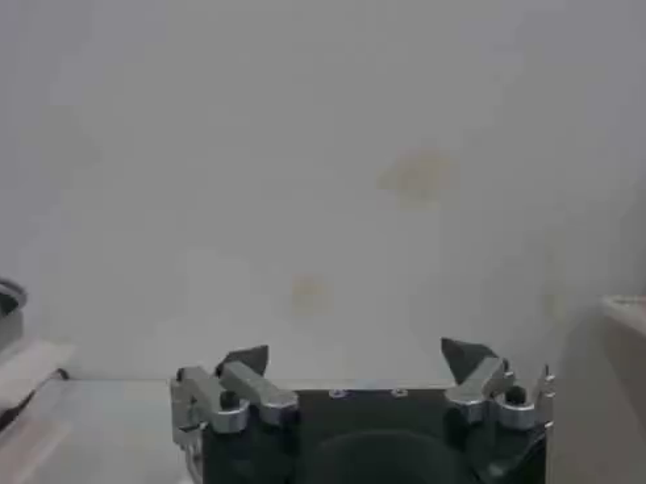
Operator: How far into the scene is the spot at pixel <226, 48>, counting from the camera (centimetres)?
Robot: 55.7 cm.
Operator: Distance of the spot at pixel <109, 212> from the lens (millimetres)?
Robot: 603 mm.
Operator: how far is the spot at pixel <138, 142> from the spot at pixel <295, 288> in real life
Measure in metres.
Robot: 0.291 m.
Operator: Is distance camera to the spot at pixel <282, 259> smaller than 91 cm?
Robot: Yes.
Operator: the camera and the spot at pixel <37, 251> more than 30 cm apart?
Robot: Yes.
